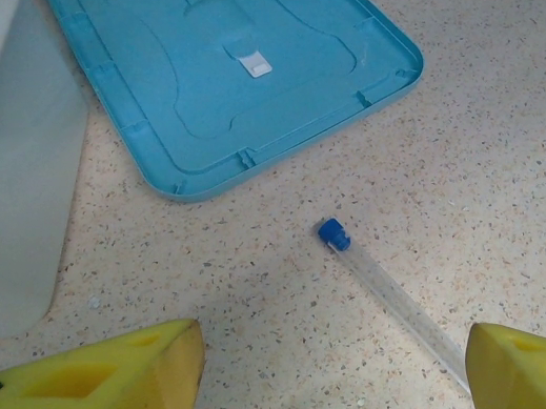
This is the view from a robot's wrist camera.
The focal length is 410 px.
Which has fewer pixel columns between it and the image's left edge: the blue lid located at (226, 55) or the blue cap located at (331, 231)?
the blue lid
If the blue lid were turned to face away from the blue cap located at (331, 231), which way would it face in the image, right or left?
left
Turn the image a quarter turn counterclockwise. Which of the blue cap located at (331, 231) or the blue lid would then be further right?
the blue cap
